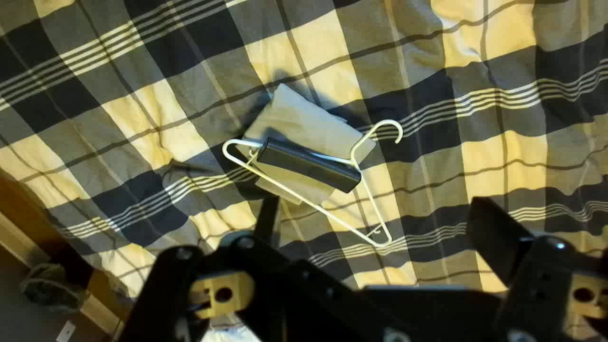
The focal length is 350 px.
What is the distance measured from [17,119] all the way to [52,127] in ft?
0.207

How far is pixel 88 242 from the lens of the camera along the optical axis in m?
0.852

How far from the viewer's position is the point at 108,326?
1.911 m

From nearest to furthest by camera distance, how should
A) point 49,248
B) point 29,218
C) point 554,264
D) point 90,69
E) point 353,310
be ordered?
point 353,310 < point 554,264 < point 90,69 < point 29,218 < point 49,248

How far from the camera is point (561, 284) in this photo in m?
0.088

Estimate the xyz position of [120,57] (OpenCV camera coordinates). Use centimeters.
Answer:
(-31.1, -19.2, 58.4)

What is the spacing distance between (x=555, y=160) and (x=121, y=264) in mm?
1000

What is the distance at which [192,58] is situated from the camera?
0.576m

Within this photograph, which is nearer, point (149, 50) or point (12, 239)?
point (149, 50)

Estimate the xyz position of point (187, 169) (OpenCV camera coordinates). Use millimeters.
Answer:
(-247, -6, 722)

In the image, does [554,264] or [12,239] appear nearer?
[554,264]

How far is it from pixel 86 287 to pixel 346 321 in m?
2.192

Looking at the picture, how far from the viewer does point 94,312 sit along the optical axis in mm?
1877

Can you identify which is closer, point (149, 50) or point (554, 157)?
point (149, 50)

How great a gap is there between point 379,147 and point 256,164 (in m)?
0.240

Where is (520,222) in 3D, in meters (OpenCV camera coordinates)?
(0.471, 0.110, 0.770)

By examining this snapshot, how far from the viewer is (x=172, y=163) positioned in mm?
720

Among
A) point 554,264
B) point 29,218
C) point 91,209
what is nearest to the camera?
point 554,264

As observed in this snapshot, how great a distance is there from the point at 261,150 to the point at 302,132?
0.252 feet

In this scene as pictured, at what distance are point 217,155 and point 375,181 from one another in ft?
1.077

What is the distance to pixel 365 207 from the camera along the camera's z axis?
2.529 ft

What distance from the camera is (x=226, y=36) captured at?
55.5cm

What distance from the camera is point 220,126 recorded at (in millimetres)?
654
